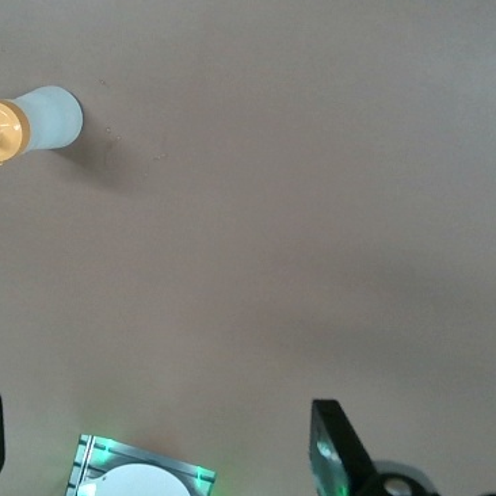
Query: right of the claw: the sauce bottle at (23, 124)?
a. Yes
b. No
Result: b
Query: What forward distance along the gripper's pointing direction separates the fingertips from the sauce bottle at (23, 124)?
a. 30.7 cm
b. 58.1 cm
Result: a
